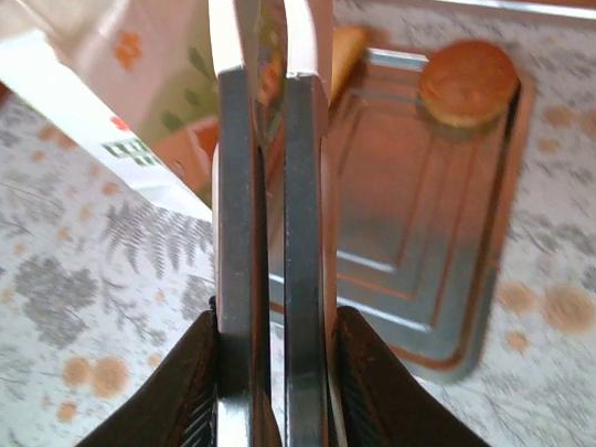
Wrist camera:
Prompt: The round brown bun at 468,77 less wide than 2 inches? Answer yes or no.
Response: no

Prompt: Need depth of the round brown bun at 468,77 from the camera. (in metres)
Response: Approximately 0.430 metres.

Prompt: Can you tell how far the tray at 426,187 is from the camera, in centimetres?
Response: 44.7 centimetres or so.

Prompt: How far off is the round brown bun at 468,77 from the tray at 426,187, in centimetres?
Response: Around 11.7 centimetres, point to point.

